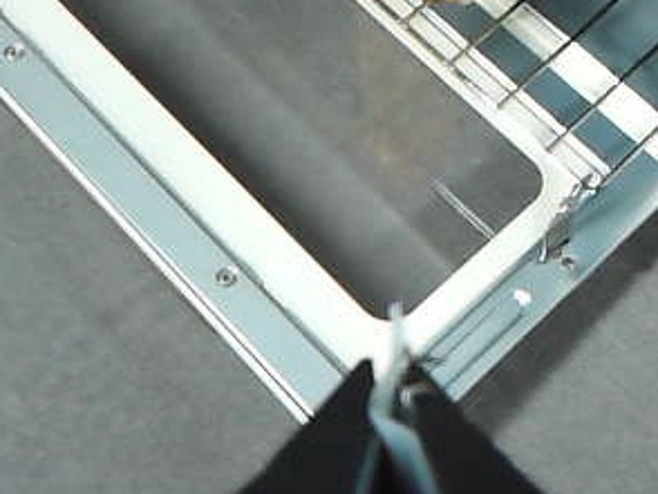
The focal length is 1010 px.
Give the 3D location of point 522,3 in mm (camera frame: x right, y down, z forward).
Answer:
(75, -95, 383)

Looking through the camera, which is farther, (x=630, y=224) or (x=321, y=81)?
(x=321, y=81)

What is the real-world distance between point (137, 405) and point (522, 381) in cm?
14.7

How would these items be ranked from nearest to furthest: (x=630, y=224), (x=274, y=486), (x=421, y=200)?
(x=274, y=486)
(x=630, y=224)
(x=421, y=200)

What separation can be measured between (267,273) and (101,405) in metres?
0.085

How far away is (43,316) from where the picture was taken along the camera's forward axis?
40.5 centimetres

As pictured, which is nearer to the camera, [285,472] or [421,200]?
[285,472]

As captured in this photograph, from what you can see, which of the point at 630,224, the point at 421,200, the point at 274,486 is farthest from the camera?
the point at 421,200

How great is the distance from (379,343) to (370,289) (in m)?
0.048

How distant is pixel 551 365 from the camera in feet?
1.283

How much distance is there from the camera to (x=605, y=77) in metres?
0.357

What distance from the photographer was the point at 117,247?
41.2 cm

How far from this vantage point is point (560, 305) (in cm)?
39.8

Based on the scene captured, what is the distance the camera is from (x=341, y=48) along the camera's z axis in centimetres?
43.6

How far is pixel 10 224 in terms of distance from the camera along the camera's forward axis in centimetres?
41.7

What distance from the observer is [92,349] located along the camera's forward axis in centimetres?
40.0

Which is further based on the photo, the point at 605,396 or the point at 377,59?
the point at 377,59

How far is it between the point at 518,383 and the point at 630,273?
6.5cm

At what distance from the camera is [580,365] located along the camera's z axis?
39.1 cm

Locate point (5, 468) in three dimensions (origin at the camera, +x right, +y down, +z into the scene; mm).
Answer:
(-119, 81, 388)

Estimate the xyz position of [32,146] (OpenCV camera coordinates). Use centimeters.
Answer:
(-12.3, -4.2, 42.8)

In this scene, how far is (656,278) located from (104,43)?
253mm

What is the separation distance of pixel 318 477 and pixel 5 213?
348 millimetres
